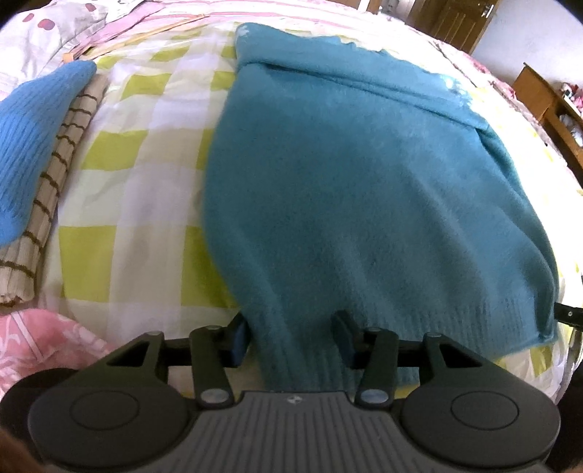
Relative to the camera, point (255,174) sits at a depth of 19.1 cm.
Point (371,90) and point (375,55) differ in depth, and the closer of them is point (371,90).
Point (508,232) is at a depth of 23.2 cm.
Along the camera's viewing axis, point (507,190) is 26.6 cm out.
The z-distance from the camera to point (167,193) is 18.2 cm.
